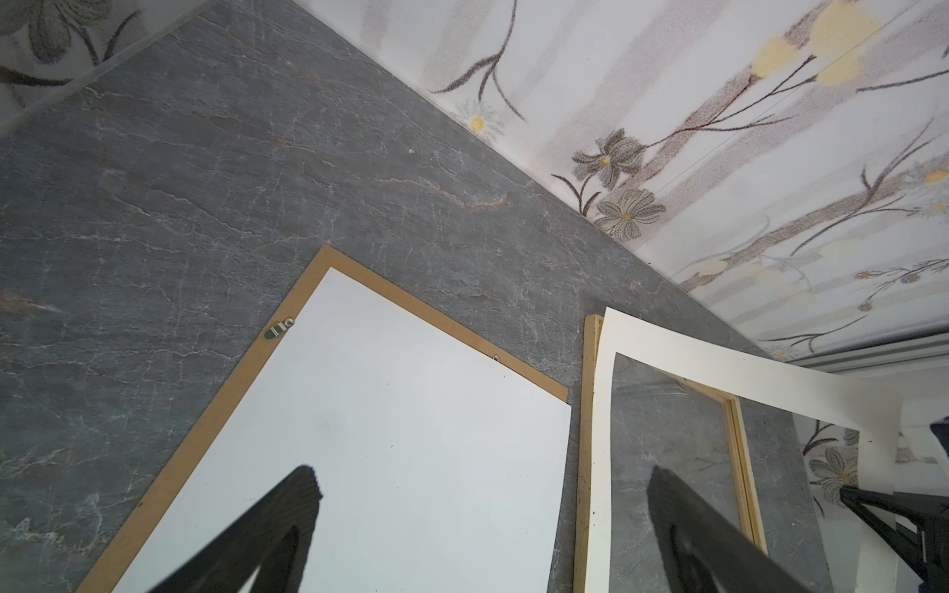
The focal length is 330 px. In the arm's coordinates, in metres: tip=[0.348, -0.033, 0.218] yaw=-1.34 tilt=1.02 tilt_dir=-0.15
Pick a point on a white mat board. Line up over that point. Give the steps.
White mat board: at (430, 439)
Where the gripper would land: (343, 473)
Gap right in the picture ≈ 0.069 m
Gap up in the picture ≈ 0.024 m
Picture right, in the arm's axes = (cos(yaw), sin(yaw)) = (cos(-1.34), sin(-1.34)) = (0.229, -0.973)
Picture up, in the arm's axes = (-sin(yaw), cos(yaw)) = (0.973, 0.229)
Move = gap right × picture right + gap up × picture up = 0.069 × (0.229, -0.973) + 0.024 × (0.973, 0.229) = (0.039, -0.062) m
New position = tip + move = (0.348, -0.033) + (0.039, -0.062) = (0.387, -0.095) m
Distance to move = √(0.039² + (-0.062)²) = 0.073 m
Lined up already (within 0.02 m)? 0.073 ≥ 0.02, so no
